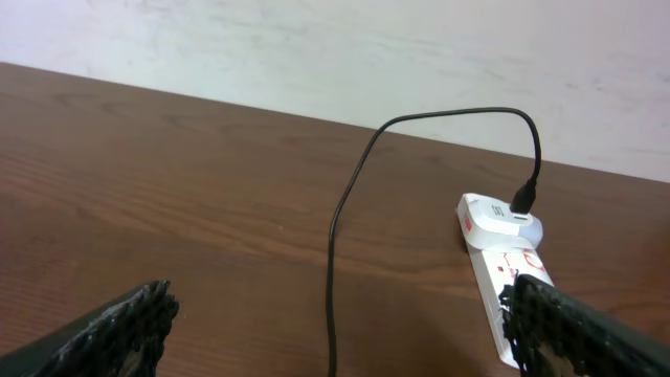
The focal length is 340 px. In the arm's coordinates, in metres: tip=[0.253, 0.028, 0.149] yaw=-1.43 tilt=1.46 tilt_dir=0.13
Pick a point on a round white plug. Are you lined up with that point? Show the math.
Round white plug: at (500, 218)
Where the gripper would land if lowered vertically: below the picture
Gap right in the picture ≈ 0.166 m
Gap up in the picture ≈ 0.194 m
Picture right, in the arm's axes = (cos(yaw), sin(yaw)) = (cos(-1.43), sin(-1.43)) = (0.140, -0.990)
Picture up, in the arm's axes = (-sin(yaw), cos(yaw)) = (0.990, 0.140)
Move = gap right × picture right + gap up × picture up = 0.166 × (0.140, -0.990) + 0.194 × (0.990, 0.140) = (0.215, -0.137) m
Goal = tip + move = (0.253, 0.028) + (0.215, -0.137) = (0.468, -0.109) m
Length of the move = √(0.215² + (-0.137)²) = 0.255 m
Lined up (within 0.02 m)? 0.255 ≥ 0.02, so no
